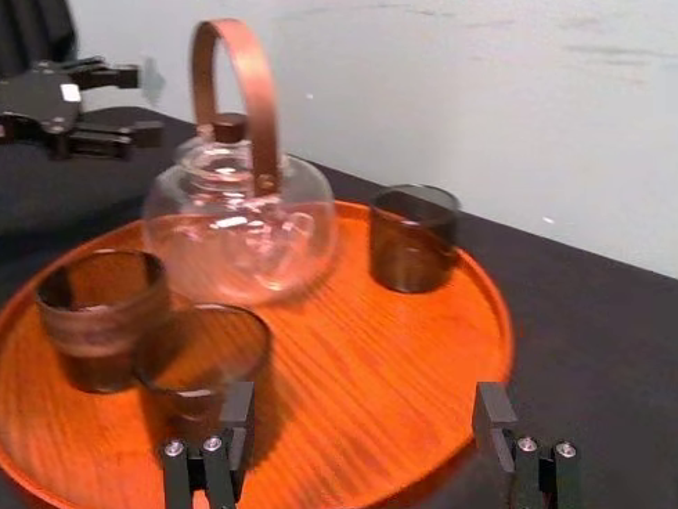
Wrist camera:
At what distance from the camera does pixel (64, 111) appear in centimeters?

Looks like 37.4 cm.

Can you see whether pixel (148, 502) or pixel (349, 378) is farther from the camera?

Probably pixel (349, 378).

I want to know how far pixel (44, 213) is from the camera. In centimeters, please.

Roughly 53.4 cm from the viewpoint.

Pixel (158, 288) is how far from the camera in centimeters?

Roughly 30.6 cm.

